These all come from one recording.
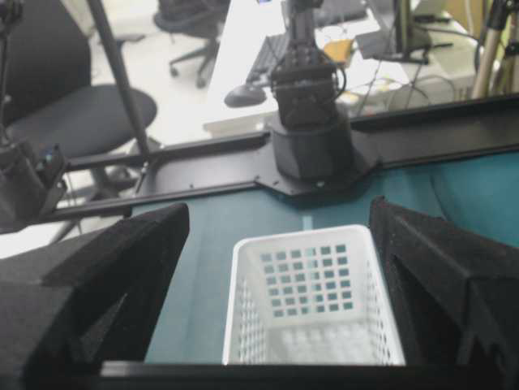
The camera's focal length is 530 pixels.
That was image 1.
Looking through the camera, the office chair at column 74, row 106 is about 1.88 m away.
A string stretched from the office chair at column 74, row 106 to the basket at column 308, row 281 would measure 1.55 m.
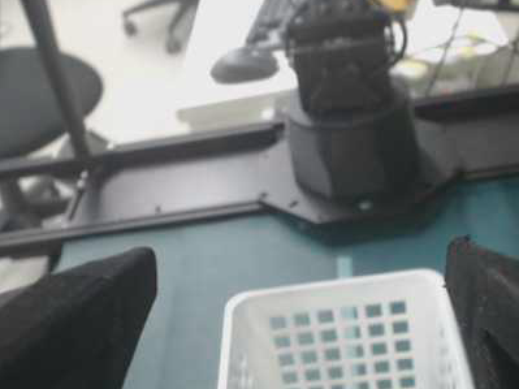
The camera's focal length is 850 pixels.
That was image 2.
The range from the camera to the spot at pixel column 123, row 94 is 2.58 m.
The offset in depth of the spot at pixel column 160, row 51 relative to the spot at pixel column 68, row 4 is -0.56 m.
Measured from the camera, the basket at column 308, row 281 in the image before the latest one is 0.56 m away.
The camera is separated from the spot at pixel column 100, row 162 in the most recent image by 0.97 m.
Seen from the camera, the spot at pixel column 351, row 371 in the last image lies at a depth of 0.56 m.
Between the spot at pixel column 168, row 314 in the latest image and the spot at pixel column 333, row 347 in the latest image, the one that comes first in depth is the spot at pixel column 333, row 347 in the latest image.
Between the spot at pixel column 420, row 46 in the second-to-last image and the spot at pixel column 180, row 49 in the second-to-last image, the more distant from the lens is the spot at pixel column 180, row 49 in the second-to-last image.
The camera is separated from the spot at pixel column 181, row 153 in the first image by 0.96 m.
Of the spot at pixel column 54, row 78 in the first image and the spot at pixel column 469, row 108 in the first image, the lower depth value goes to the spot at pixel column 469, row 108 in the first image.
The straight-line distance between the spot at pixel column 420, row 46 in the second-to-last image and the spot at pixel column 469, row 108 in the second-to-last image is 0.38 m.
